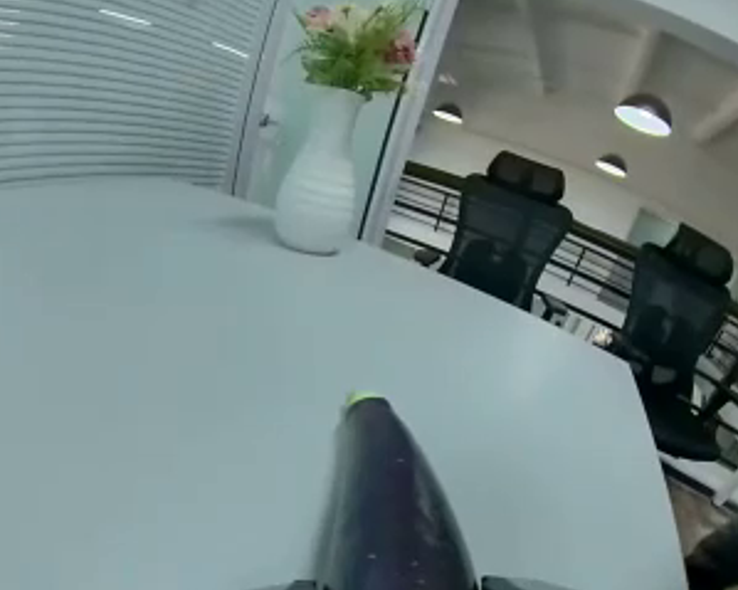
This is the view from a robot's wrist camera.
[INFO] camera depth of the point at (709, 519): 1180 millimetres
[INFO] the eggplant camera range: 77 millimetres
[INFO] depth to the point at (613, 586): 115 millimetres
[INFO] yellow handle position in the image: no yellow handle visible
